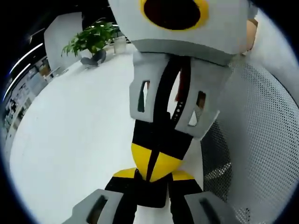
**Question:** Camera-to-surface at (133, 176) range in cm? No need to be exact. Reply in plain English.
**Answer:** Somewhere near 9 centimetres.

**Question:** Which one is closer to the lens, the surface at (84, 105) or the white table at (70, 135), in this image? Reply in plain English.
**Answer:** It's the white table at (70, 135).

**Question:** Which is closer: the surface at (94, 63), the surface at (94, 143)? Reply in plain English.
**Answer:** The surface at (94, 143) sits closer.

**Question:** Looking from the camera, how much further away is the surface at (105, 107) than the surface at (161, 67) in cm? No need to be exact. Reply in plain English.
**Answer:** About 14 centimetres further away.

**Question:** I'm wondering how far the white table at (70, 135) is from the surface at (161, 67). Answer in cm. No need to be exact. Reply in plain English.
**Answer:** About 24 centimetres apart.

